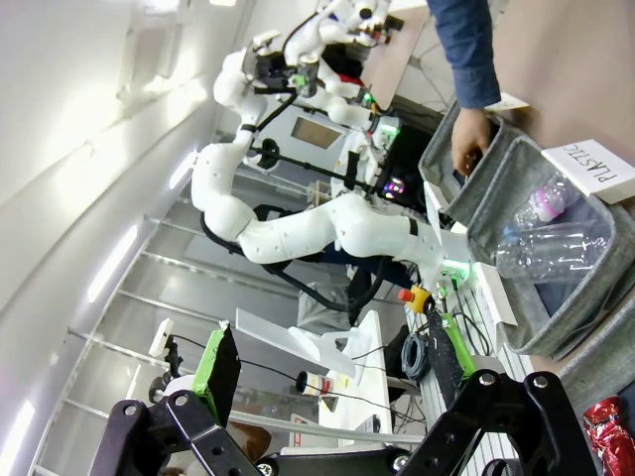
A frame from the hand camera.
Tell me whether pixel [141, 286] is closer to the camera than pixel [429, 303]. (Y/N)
N
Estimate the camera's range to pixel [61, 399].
2.0 metres
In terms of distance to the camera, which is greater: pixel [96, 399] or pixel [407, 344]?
pixel [96, 399]
